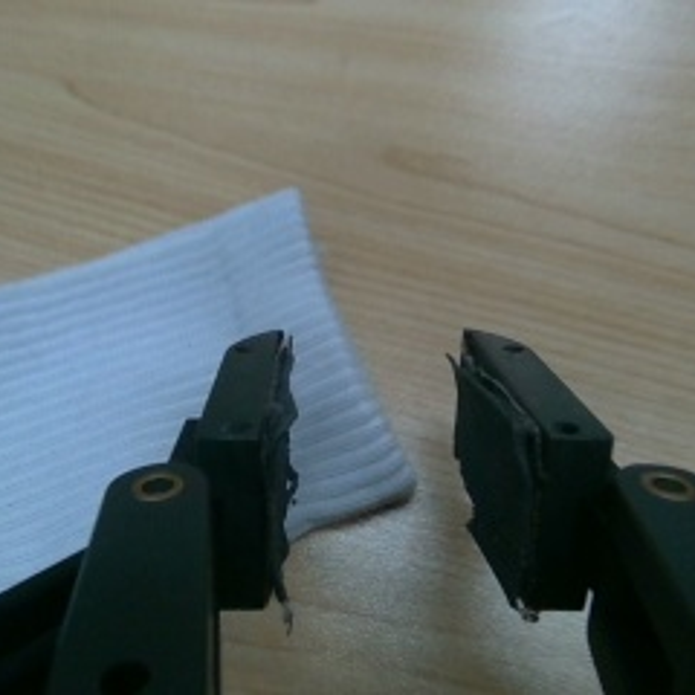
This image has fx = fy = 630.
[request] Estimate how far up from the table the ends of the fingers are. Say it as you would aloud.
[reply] eighteen millimetres
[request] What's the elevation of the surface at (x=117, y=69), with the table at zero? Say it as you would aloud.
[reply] zero millimetres
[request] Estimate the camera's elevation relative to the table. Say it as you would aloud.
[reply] one hundred twenty-two millimetres
